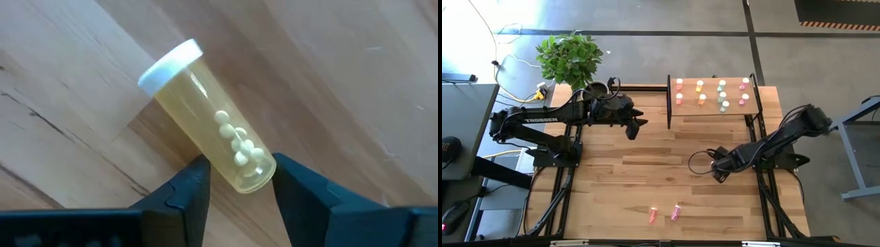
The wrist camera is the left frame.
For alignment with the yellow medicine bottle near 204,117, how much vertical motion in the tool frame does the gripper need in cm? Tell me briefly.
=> Move 2.7 cm up.
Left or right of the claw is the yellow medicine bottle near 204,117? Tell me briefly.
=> From what I can see, left.
